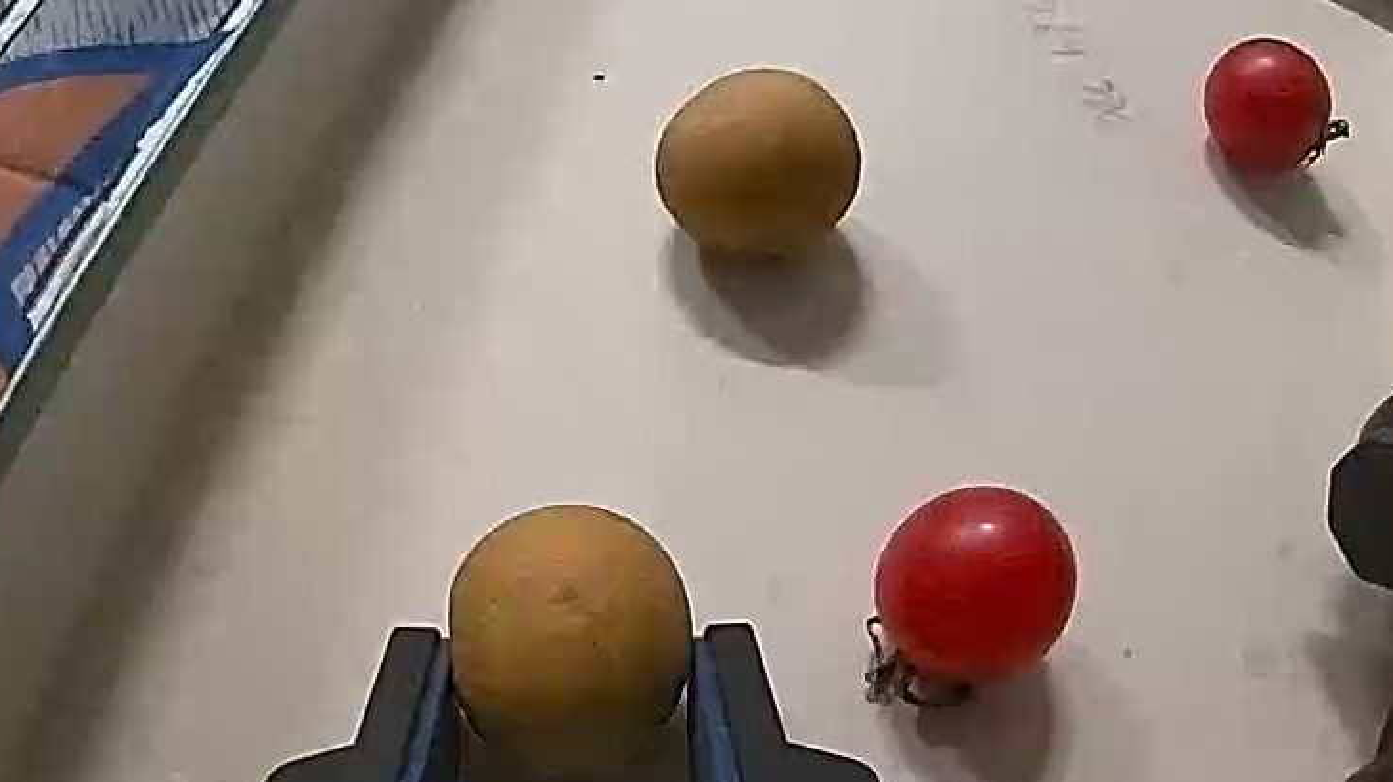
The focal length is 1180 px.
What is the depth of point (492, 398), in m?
0.15
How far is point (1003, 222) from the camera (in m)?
0.17
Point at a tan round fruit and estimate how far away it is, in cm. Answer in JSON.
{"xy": [569, 645], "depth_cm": 10.7}
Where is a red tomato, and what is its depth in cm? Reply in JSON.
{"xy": [976, 587], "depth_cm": 11.6}
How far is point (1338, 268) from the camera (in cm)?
16.9
